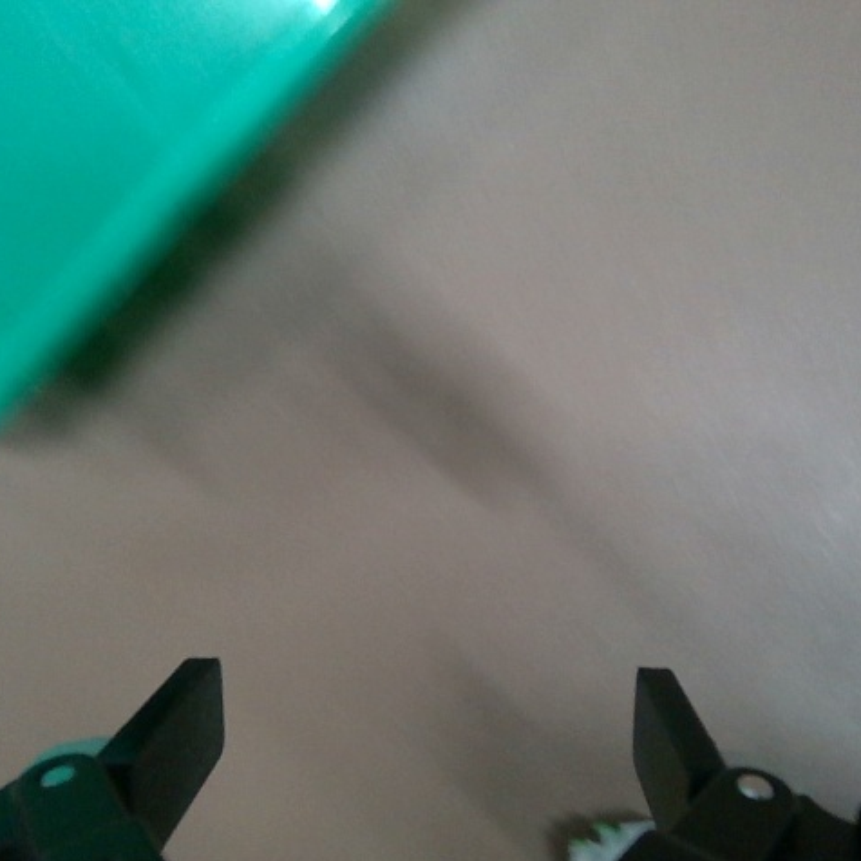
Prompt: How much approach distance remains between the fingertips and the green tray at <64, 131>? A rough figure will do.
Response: 0.06 m

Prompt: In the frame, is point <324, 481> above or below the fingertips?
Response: Above

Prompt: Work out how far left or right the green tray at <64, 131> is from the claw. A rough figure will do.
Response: Left 0.12 m

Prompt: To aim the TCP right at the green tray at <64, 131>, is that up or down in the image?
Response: Up

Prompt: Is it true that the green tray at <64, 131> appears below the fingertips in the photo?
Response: No

